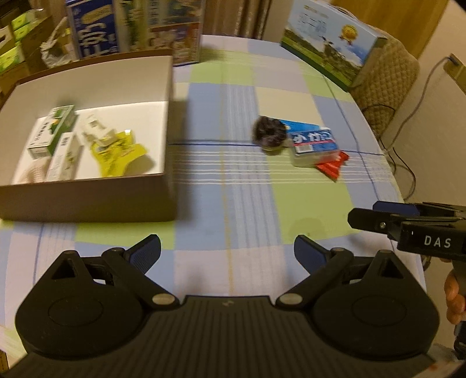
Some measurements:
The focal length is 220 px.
(1) What horizontal direction, left or right, takes the brown box at (131, 80) to the red packet in this picture?
Solution: Right
(2) With respect to the brown box at (131, 80), is the dark scrunchie on the right or the left as seen in the photo?
Solution: Right
(3) Is the gripper opening of 9 centimeters too narrow to fit around the dark scrunchie? Yes or no?
Solution: No
(4) To place the brown box at (131, 80) at the red packet, would a person move it down or up in the picture?
Solution: Down
